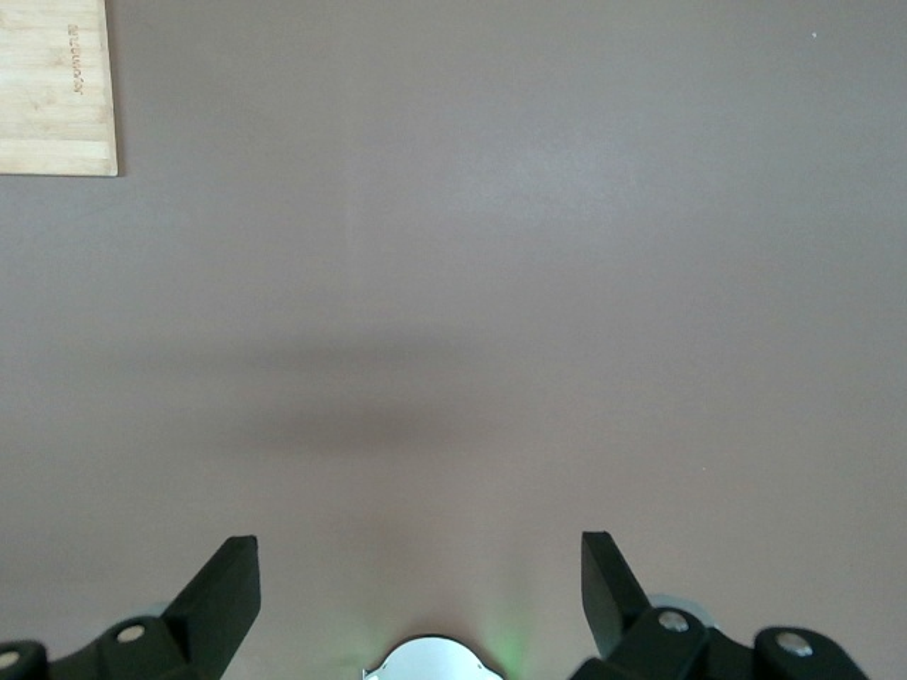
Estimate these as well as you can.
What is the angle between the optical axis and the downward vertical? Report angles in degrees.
10 deg.

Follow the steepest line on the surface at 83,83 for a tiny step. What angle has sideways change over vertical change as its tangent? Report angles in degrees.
87 deg.

